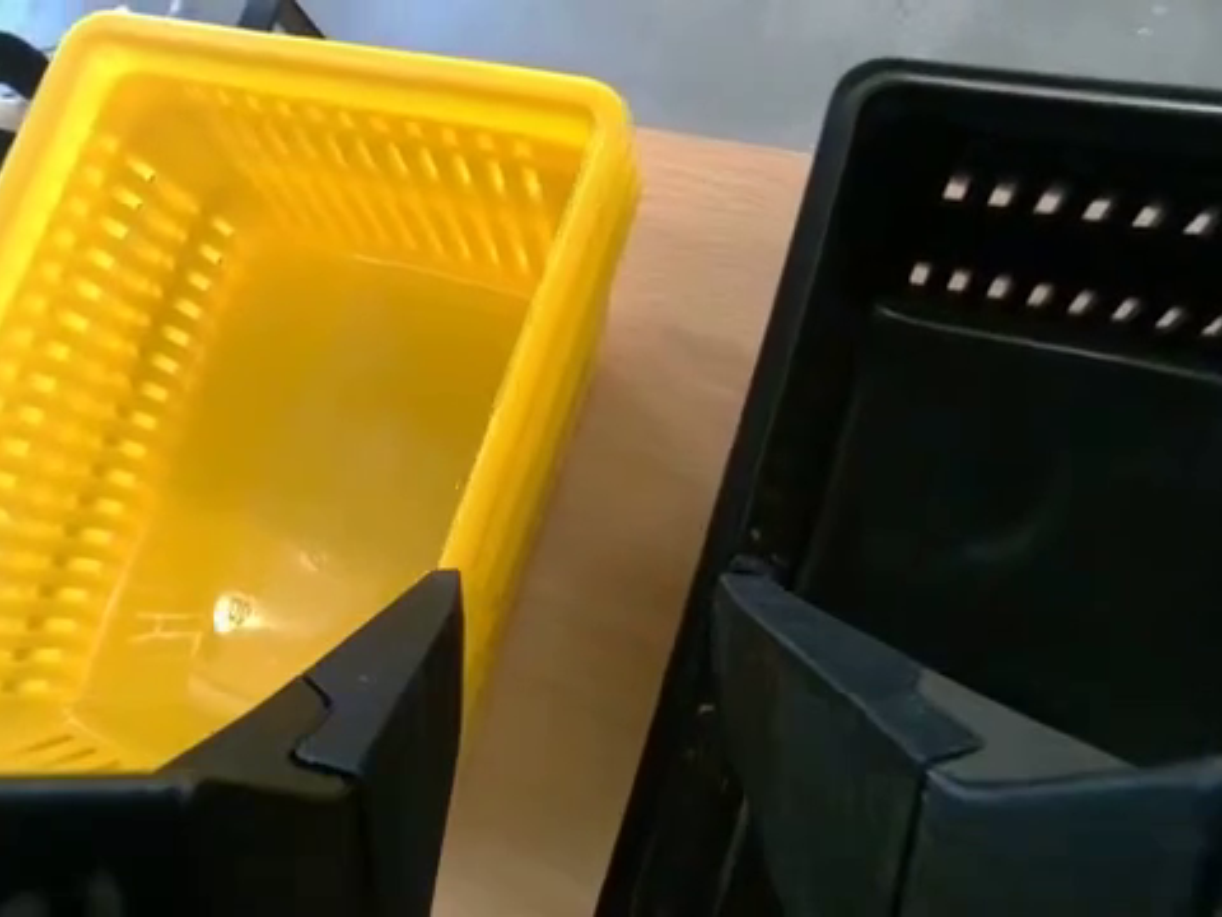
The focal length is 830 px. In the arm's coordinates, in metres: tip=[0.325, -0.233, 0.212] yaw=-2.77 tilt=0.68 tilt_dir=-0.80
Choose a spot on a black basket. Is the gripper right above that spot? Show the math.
Black basket: pixel (1060, 434)
Spot straight below the gripper: (663, 632)
Gap right in the picture ≈ 0.079 m
Gap up in the picture ≈ 0.037 m
Picture right, in the arm's axes = (cos(yaw), sin(yaw)) = (cos(-2.77), sin(-2.77)) = (-0.932, -0.363)
Picture up, in the arm's axes = (-sin(yaw), cos(yaw)) = (0.363, -0.932)
Move = gap right × picture right + gap up × picture up = 0.079 × (-0.932, -0.363) + 0.037 × (0.363, -0.932) = (-0.060, -0.063) m
Goal = tip + move = (0.325, -0.233) + (-0.060, -0.063) = (0.265, -0.296) m
Distance to move = √((-0.060)² + (-0.063)²) = 0.087 m
Lined up (within 0.02 m)? 0.087 ≥ 0.02, so no
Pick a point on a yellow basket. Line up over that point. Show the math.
Yellow basket: pixel (248, 434)
Spot straight below the gripper: (663, 632)
Gap right in the picture ≈ -0.096 m
Gap up in the picture ≈ 0.047 m
Picture right, in the arm's axes = (cos(yaw), sin(yaw)) = (cos(-2.77), sin(-2.77)) = (-0.932, -0.363)
Picture up, in the arm's axes = (-sin(yaw), cos(yaw)) = (0.363, -0.932)
Move = gap right × picture right + gap up × picture up = -0.096 × (-0.932, -0.363) + 0.047 × (0.363, -0.932) = (0.107, -0.009) m
Goal = tip + move = (0.325, -0.233) + (0.107, -0.009) = (0.432, -0.242) m
Distance to move = √(0.107² + (-0.009)²) = 0.107 m
Lined up to begin with (within 0.02 m)? 0.107 ≥ 0.02, so no
